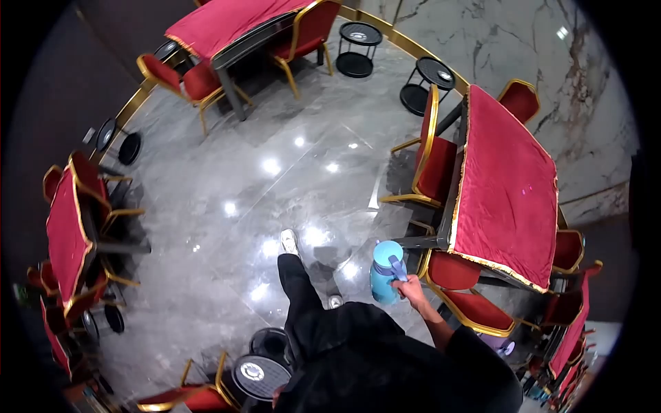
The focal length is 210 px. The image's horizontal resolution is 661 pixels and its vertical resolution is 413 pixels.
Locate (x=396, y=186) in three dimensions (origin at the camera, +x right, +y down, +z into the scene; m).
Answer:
(0.544, -0.124, 1.486)

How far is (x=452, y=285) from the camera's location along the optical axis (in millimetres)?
1025

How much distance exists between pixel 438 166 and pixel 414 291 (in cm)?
82.9

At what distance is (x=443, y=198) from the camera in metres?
1.125

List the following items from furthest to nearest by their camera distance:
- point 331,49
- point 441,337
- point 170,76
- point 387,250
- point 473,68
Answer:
1. point 331,49
2. point 473,68
3. point 170,76
4. point 387,250
5. point 441,337

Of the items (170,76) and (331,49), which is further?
(331,49)

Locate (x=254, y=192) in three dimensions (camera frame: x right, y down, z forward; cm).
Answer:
(-47.3, -7.9, 144.0)

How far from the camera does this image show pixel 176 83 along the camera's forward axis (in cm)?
95.9

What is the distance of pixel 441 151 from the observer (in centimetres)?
106.1

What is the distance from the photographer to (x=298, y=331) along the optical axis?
1.700ft

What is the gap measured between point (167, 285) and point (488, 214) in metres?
2.002

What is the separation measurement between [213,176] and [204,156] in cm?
20.3

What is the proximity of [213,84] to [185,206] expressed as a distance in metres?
0.890

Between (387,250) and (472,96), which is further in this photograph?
(472,96)

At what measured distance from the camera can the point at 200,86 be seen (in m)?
1.109

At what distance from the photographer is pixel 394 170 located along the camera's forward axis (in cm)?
151.0

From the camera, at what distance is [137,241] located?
1307 millimetres

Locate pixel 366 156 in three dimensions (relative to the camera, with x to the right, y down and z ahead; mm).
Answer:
(325, -342, 1509)

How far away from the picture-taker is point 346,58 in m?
1.592

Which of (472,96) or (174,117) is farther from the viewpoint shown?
(174,117)

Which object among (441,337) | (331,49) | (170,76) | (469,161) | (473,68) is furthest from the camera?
(331,49)

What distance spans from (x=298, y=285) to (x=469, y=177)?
2.901 feet

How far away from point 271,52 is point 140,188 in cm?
163.0
